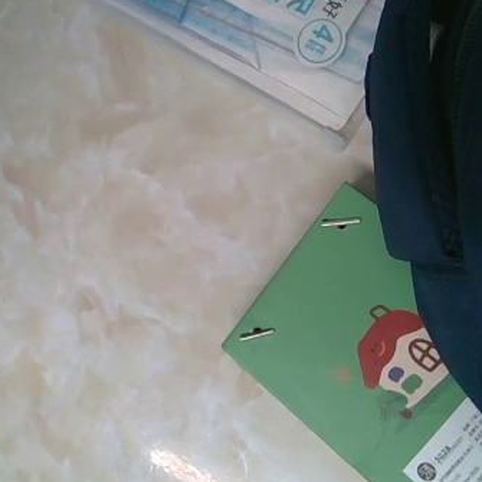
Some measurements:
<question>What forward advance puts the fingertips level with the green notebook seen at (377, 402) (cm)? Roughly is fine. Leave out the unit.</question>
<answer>10</answer>
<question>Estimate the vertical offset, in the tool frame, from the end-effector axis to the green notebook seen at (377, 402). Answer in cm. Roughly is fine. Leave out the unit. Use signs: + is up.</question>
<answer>-9</answer>
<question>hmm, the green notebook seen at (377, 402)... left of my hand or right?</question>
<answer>right</answer>
